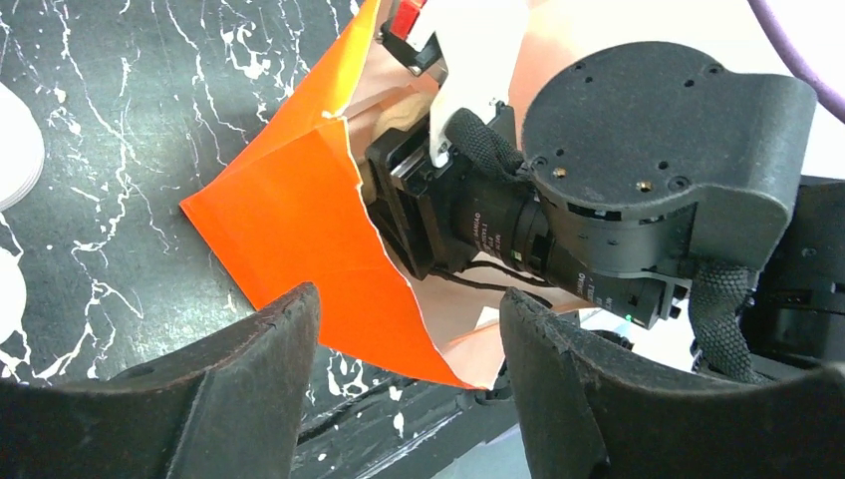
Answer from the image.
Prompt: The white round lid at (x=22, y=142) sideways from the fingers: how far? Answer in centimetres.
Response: left by 23.2 centimeters

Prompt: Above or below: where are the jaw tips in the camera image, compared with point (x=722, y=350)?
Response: above

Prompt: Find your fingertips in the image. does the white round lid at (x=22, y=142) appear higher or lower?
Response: higher

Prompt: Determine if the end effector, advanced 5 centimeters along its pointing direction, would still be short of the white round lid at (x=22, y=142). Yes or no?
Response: yes

